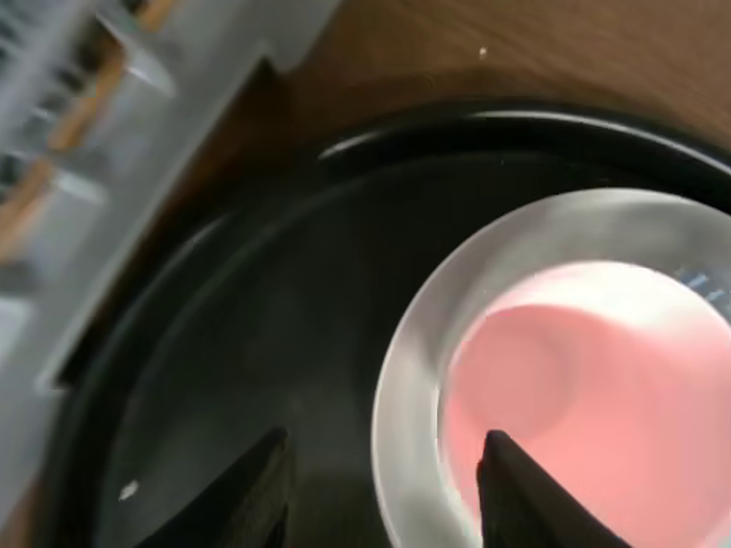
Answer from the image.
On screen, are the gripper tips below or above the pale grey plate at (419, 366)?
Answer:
below
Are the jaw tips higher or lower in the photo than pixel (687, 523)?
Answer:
higher
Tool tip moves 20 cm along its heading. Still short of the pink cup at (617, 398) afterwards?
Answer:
no
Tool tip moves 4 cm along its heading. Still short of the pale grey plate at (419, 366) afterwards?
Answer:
yes
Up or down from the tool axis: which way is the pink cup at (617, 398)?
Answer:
down
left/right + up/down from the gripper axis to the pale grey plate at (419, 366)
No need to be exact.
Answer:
right by 1 cm, down by 5 cm
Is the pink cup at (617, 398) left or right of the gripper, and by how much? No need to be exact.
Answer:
right by 10 cm
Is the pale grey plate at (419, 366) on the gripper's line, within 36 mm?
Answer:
no
